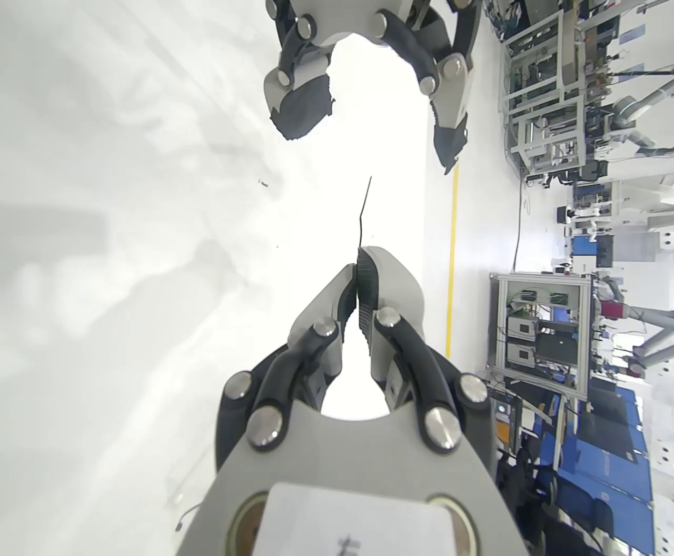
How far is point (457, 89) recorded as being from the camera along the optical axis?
0.449 ft

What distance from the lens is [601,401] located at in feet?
8.004

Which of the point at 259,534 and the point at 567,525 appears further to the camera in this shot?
the point at 567,525

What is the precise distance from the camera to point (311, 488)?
47 mm

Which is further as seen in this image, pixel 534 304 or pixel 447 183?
pixel 534 304

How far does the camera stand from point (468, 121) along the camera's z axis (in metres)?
2.465

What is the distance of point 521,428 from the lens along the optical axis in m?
2.525

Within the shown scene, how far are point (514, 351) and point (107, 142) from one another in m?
3.573

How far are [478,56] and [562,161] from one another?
218.5cm

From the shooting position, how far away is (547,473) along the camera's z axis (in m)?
2.813

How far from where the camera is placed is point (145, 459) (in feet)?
0.704

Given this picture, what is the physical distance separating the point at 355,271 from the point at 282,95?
0.136 meters

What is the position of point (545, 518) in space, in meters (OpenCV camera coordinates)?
(1.938, 2.658, 2.391)

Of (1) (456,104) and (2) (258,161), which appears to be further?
(2) (258,161)

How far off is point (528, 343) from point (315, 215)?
3.355m

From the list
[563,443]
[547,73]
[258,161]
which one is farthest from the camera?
[547,73]

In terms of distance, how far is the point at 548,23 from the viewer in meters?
2.837

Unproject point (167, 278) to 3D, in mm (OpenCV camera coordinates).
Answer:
(-182, 18, 224)

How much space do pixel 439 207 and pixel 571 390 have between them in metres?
2.378

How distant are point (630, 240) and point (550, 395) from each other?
3.693 meters

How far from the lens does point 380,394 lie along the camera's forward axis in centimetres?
45.4

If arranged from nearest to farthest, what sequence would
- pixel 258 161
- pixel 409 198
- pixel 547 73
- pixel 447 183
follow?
pixel 258 161
pixel 409 198
pixel 447 183
pixel 547 73

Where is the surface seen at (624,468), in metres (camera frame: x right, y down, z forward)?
(3.084, 2.410, 2.664)
